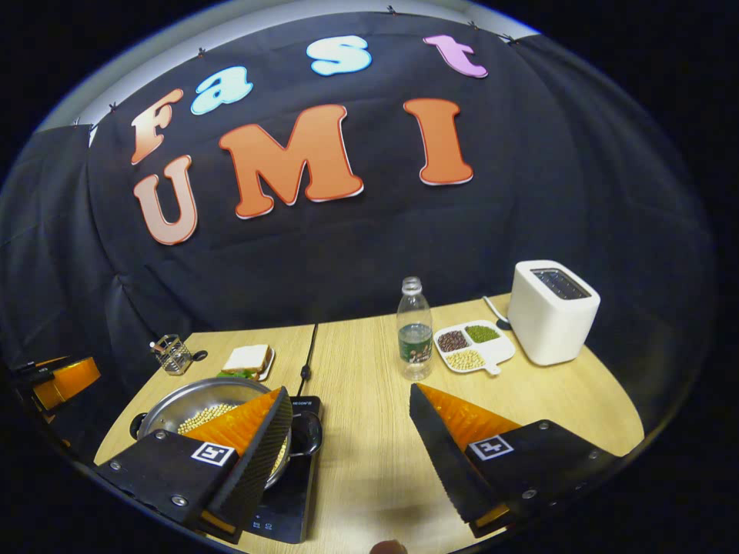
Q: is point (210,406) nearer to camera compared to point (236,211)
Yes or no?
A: Yes
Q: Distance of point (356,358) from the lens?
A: 0.501 m
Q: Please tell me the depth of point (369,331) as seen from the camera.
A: 0.592 m
